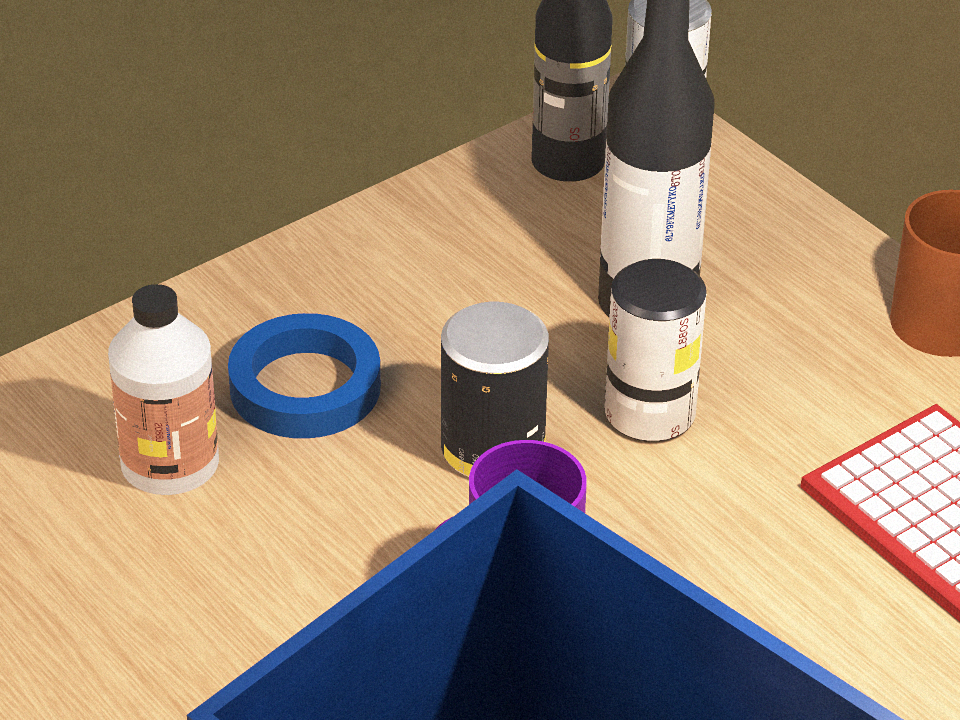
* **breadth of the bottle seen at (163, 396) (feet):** 0.2
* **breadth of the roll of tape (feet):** 0.4
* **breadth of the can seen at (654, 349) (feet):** 0.2
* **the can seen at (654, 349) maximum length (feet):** 0.4
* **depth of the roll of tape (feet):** 6.1
